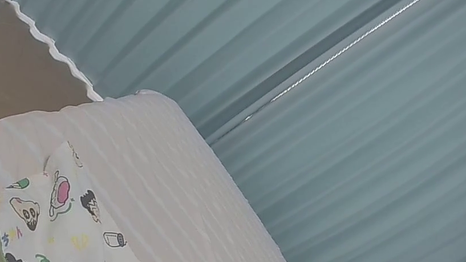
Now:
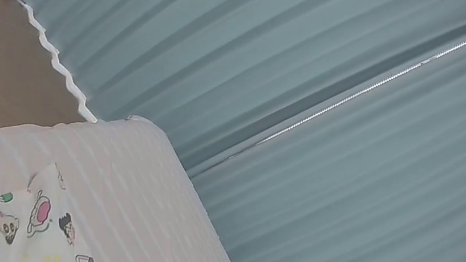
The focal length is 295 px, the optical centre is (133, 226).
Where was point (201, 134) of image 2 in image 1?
[213, 100]
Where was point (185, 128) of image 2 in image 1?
[195, 95]
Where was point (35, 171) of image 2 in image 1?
[49, 153]
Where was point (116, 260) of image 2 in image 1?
[147, 234]
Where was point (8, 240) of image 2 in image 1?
[30, 225]
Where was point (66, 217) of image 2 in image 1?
[88, 195]
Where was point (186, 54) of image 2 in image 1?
[183, 20]
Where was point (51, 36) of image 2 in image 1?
[42, 26]
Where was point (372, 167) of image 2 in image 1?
[394, 108]
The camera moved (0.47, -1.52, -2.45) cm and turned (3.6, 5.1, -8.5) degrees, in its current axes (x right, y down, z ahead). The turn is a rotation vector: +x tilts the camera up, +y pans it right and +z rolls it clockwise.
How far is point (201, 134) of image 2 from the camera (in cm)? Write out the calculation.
Match in image 1: (213, 100)
Lens distortion: too large to triangulate
Estimated depth ≈ 157.6 cm
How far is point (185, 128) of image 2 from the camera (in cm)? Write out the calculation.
Match in image 1: (195, 95)
Lens distortion: too large to triangulate
Estimated depth ≈ 159.3 cm
